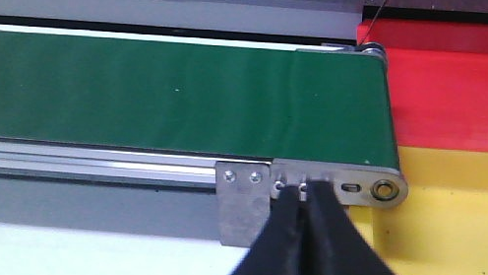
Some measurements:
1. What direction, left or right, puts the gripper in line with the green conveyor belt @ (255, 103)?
left
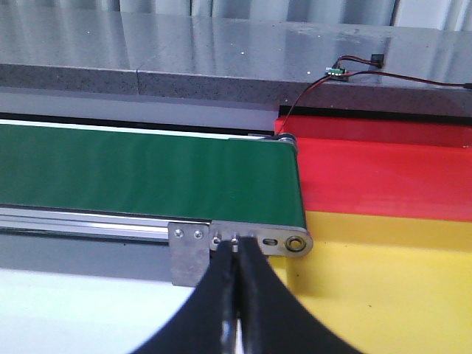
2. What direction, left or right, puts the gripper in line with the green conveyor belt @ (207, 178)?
left
